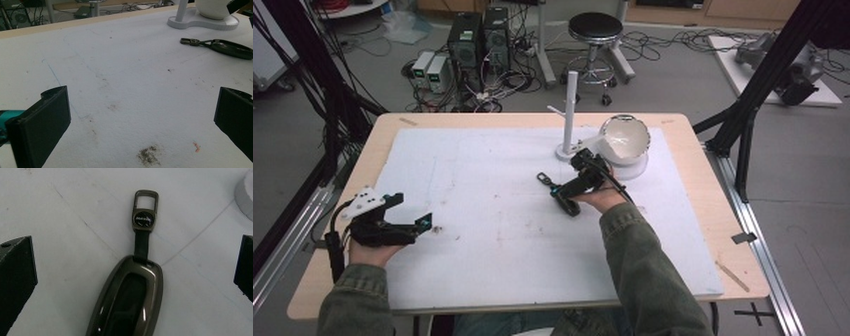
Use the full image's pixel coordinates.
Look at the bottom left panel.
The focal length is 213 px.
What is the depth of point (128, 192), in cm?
19.5
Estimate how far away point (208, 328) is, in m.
0.14
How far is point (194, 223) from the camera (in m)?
0.18
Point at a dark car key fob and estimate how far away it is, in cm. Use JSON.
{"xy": [127, 309], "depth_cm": 13.9}
